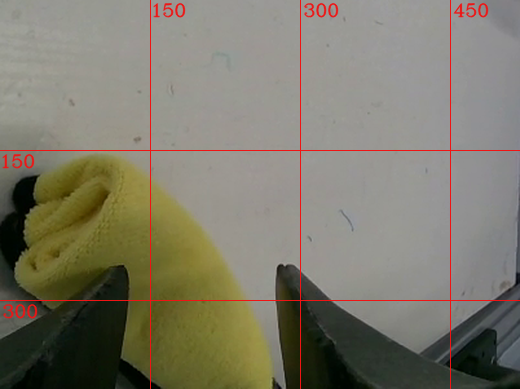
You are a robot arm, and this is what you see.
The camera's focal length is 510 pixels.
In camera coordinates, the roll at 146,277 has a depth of 146 mm.
